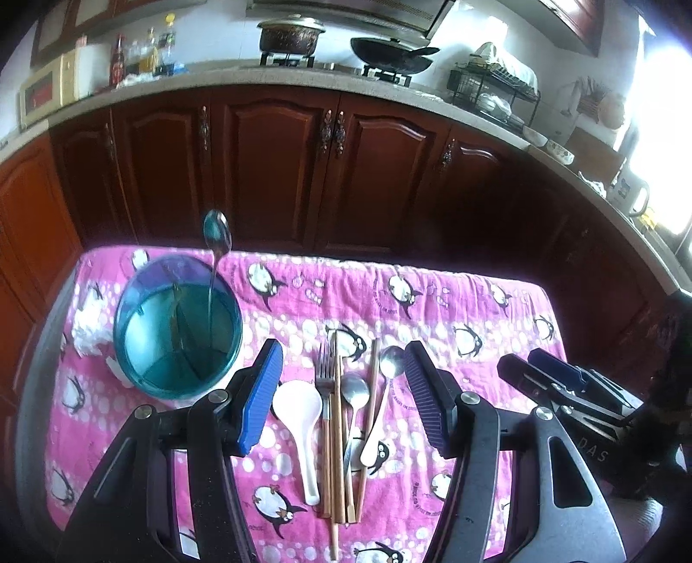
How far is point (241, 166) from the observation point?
0.80 meters

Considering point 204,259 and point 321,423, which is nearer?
point 321,423

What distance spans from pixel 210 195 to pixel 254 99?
0.38 metres

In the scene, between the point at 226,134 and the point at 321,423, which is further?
the point at 226,134

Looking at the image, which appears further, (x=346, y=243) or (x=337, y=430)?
(x=346, y=243)

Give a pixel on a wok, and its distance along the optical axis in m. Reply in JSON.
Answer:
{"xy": [391, 56], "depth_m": 0.691}

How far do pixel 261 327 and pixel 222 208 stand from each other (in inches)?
29.28

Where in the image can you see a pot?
[290, 32]

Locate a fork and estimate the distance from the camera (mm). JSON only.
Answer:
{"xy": [323, 381], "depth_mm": 304}

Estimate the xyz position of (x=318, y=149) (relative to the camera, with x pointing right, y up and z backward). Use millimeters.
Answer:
(-79, 441, -798)

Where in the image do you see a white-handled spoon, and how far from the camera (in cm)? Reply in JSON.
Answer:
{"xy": [391, 359], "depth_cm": 34.0}

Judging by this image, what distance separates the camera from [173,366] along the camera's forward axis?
0.662ft

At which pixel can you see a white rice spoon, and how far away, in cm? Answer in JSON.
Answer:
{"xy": [299, 415], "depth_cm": 26.6}

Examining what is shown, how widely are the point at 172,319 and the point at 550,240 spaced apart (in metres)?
1.11

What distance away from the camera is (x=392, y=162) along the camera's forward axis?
0.86m

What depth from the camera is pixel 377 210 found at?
1.00m

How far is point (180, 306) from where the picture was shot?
22.3cm

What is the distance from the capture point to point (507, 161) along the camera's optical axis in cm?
87.2

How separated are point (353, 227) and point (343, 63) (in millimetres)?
843

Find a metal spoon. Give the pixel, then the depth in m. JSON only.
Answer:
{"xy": [355, 389], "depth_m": 0.298}

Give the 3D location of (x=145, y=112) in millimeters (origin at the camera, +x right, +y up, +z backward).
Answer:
(-645, 559, -555)

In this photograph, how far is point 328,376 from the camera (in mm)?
309

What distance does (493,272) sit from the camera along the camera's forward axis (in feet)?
3.57
